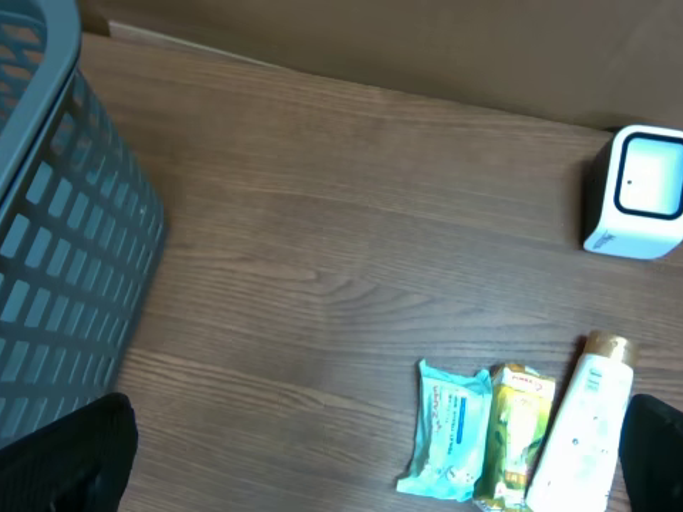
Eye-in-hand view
Input: How far would the fingers have to move in a straight line to touch the packet at (446, 467)?
Output: Approximately 37.9 cm
